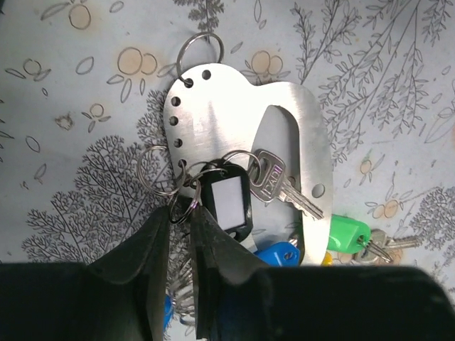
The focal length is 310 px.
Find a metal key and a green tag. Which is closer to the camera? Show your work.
Metal key: pixel (270, 187), depth: about 16.2 cm
Green tag: pixel (348, 229), depth: about 18.5 cm
Compare the depths: 16.2 < 18.5
Closer: metal key
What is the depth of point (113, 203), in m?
0.14
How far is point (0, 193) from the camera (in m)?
0.13
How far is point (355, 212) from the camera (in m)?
0.19
